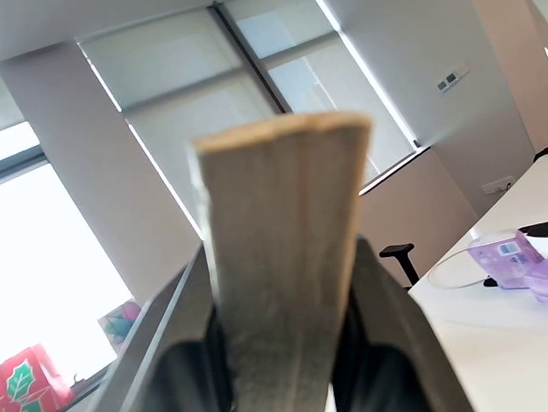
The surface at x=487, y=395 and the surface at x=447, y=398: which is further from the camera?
the surface at x=487, y=395
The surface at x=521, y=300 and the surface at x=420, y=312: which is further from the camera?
the surface at x=521, y=300
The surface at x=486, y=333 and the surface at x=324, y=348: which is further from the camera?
the surface at x=486, y=333
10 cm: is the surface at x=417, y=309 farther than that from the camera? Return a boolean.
false
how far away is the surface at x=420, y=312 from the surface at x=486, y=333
60.0 cm
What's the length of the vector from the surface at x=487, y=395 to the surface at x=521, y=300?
23.2 cm
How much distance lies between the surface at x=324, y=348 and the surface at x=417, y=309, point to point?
2.3 cm
